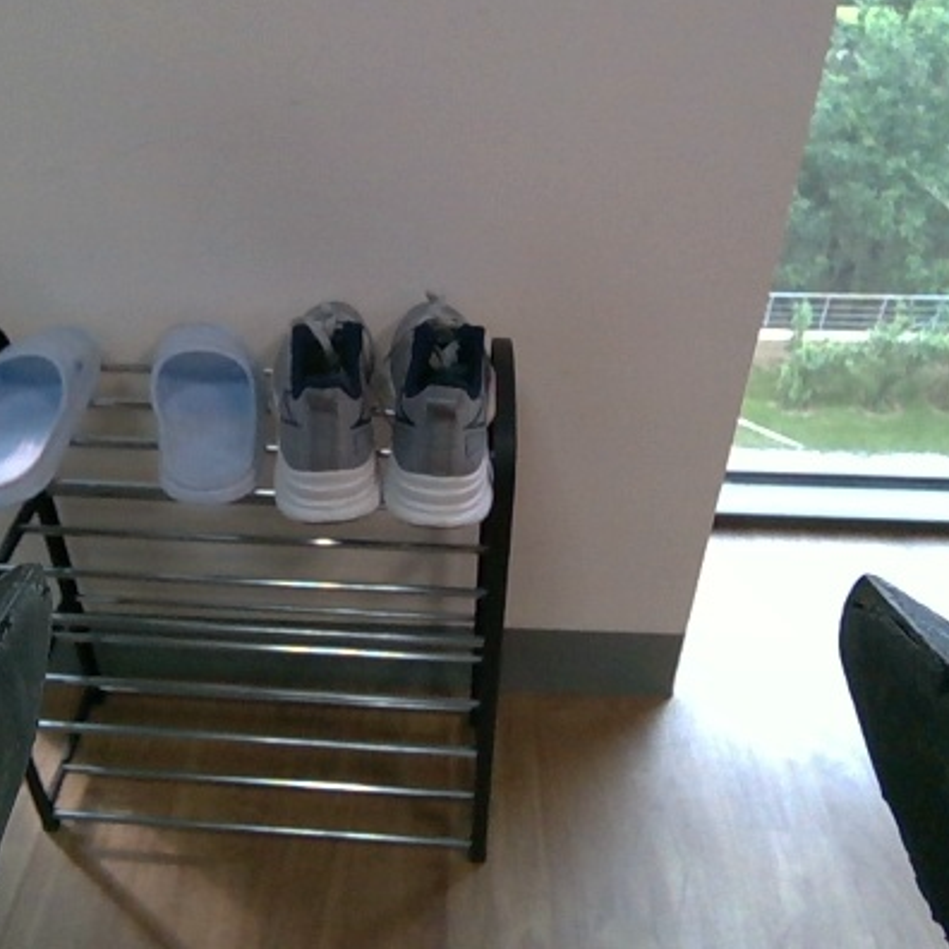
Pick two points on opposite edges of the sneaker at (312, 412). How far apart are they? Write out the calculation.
Actual size ≈ 7.0 cm
Opposite edges: (279, 413), (373, 411)
Size in the image = √((373 - 279)² + (413 - 411)²) = 94 px
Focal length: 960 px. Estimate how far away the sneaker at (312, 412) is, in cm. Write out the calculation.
Distance from the camera = focal length · actual size / size in the image = 960 · 7.0 / 94 = 71.5 cm
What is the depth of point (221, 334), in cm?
80.1
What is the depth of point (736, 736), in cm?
97.6
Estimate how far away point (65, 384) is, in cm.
75.9
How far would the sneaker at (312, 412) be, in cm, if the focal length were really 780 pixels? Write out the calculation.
Distance from the camera = focal length · actual size / size in the image = 780 · 7.0 / 94 = 58.1 cm
